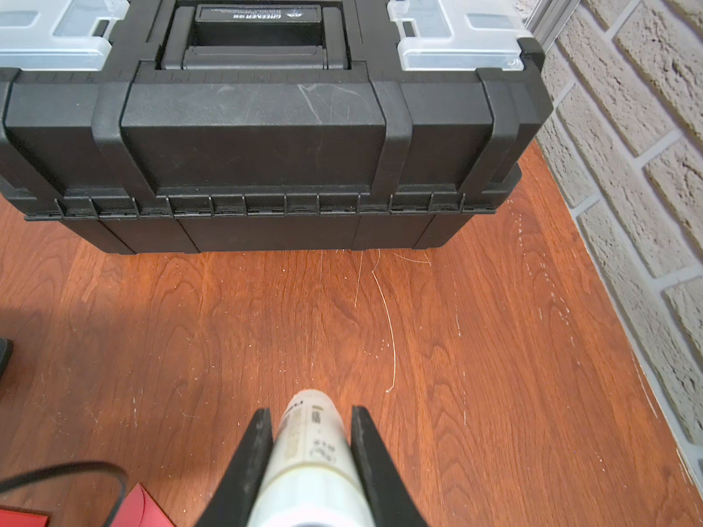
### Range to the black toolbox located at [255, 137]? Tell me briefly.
Somewhere near 18.3 cm.

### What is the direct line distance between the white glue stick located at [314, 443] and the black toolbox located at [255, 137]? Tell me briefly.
Roughly 17.1 cm.

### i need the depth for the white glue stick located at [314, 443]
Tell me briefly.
Approximately 6.8 cm.

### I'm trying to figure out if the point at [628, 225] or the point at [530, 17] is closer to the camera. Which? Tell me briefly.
Should be the point at [628, 225].

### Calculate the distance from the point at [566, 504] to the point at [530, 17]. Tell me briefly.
About 54.7 cm, straight-line.

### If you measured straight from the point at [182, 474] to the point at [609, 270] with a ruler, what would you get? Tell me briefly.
They're about 51.0 cm apart.

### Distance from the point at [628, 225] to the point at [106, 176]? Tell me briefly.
Close to 52.4 cm.

